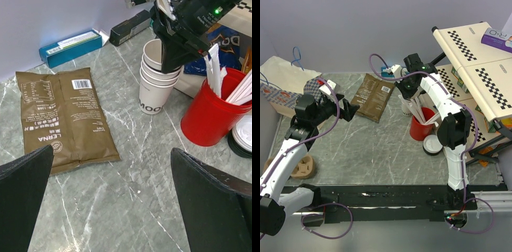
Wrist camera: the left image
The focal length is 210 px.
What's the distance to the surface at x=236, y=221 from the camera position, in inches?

2.6 inches

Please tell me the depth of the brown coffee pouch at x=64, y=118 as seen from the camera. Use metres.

0.465 metres

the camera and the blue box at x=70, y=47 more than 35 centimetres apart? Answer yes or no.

Yes

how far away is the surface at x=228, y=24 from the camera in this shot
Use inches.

16.0 inches

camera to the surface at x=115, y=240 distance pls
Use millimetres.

367 millimetres

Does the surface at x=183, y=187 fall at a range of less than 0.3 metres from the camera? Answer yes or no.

Yes

